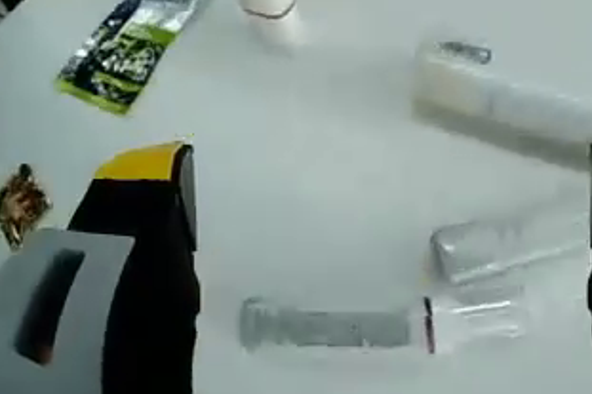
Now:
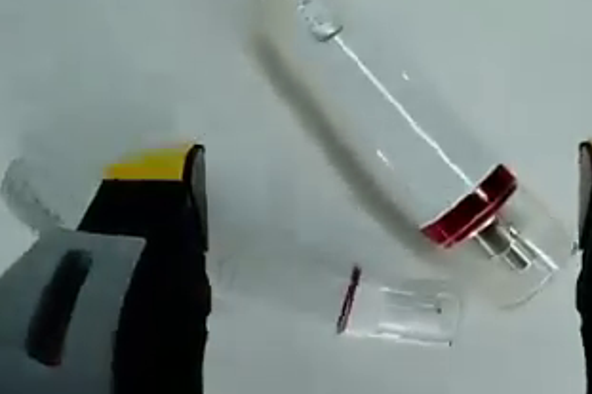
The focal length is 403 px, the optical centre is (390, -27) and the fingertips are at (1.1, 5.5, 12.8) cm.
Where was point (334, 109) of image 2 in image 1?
[522, 120]
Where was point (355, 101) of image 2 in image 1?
[531, 107]
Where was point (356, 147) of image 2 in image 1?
[558, 134]
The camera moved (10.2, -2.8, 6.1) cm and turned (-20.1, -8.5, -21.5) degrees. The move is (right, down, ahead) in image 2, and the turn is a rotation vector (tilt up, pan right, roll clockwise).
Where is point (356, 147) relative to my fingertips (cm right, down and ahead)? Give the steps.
In image 1: (558, 134)
Lens distortion: significant, but it mostly cancels in the depth
With the camera's turn undone = (558, 134) rotated by (20.1, 8.5, 21.5) degrees = (567, 51)
Disparity in x = 567 - 356 = 211 px
Pixels from centre = 567 - 390 = 177 px
Depth = (focal length * move right - pixels from centre * move ahead) / disparity = (403 * 10.2 - 177 * 6.1) / 211 = (4110.6 - 1079.7) / 211 = 3030.9 / 211 = 14.4 cm
Right of the camera: about -1.3 cm
Down from the camera: about 6.7 cm
From the fingertips = (right, down, depth) - fingertips = (-1.3, 6.7, 14.4) - (1.1, 5.5, 12.8) = (-2.4, 1.2, 1.6) cm
Between the fingers? no
